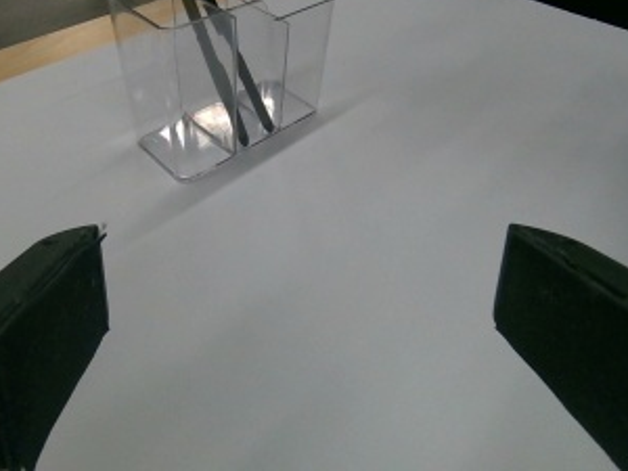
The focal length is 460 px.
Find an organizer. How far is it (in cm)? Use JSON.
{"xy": [220, 63], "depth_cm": 24.8}
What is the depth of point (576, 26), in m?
0.459
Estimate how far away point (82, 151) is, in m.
0.309
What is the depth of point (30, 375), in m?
0.065
